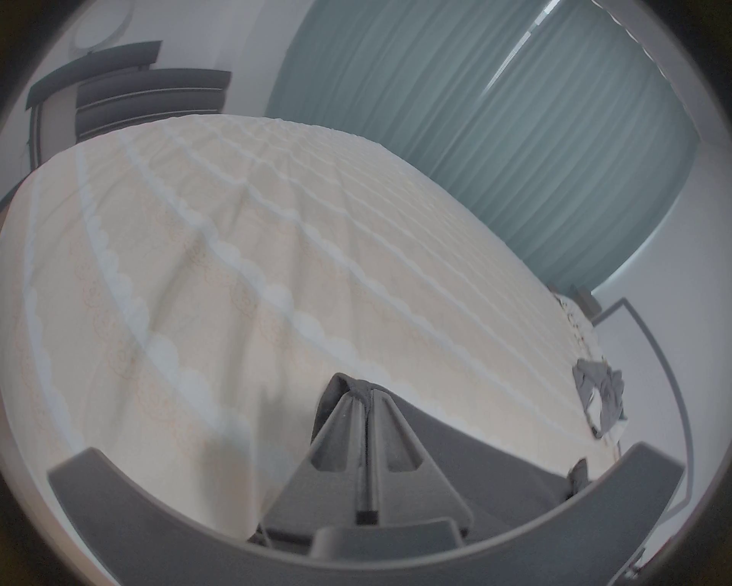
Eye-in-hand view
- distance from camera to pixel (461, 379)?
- I'd say 6.6 inches.
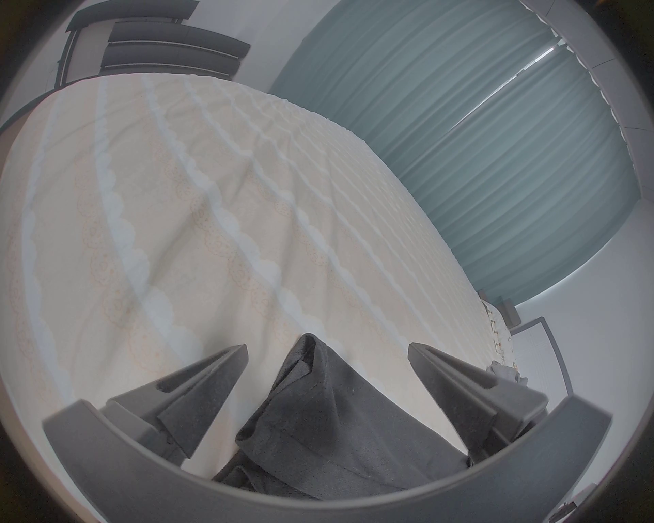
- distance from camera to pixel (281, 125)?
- I'd say 12.0 inches.
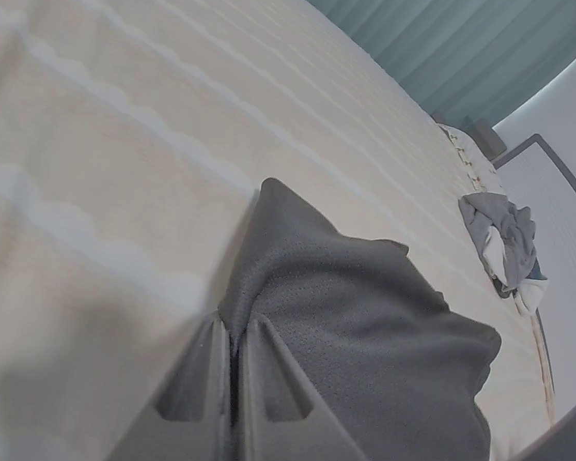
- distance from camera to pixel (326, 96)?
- I'd say 13.0 inches.
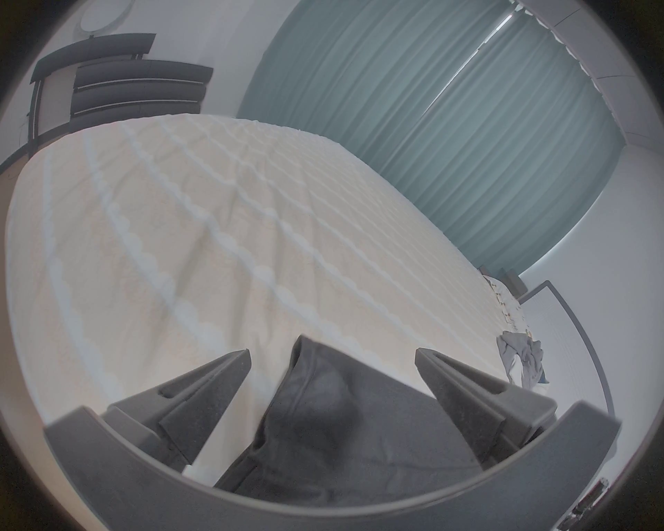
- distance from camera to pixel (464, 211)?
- I'd say 49.1 inches.
